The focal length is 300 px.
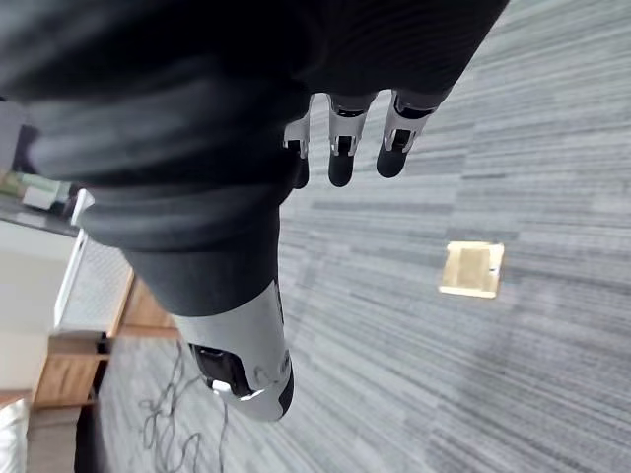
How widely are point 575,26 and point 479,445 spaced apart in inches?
32.25

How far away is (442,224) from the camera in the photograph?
0.66m

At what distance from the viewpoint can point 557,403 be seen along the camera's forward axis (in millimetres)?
450

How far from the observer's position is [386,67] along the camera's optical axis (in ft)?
0.21

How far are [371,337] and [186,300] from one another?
706 millimetres

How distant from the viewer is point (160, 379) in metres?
1.46

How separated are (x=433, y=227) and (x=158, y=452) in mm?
1431

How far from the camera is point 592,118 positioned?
20.44 inches

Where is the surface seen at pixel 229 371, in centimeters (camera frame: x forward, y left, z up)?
(7.3, 1.9, -3.1)

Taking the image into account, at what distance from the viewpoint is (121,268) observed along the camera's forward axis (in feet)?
3.08

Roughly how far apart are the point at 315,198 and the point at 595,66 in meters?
0.71

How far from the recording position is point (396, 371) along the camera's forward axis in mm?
644

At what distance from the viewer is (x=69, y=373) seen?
2.27 metres

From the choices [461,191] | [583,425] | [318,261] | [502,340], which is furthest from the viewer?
[318,261]

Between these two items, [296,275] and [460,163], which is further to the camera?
[296,275]

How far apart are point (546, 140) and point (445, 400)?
1.742 feet

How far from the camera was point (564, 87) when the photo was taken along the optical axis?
562mm

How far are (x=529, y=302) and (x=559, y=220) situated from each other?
0.501 feet

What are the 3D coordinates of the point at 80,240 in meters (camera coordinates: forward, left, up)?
(0.954, 0.730, 0.020)

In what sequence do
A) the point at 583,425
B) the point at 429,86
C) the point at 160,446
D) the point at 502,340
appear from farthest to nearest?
the point at 160,446 → the point at 502,340 → the point at 583,425 → the point at 429,86

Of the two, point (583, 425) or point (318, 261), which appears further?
point (318, 261)

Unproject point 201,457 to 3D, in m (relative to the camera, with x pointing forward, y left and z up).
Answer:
(1.035, 0.369, -0.738)

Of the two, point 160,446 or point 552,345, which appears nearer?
point 552,345
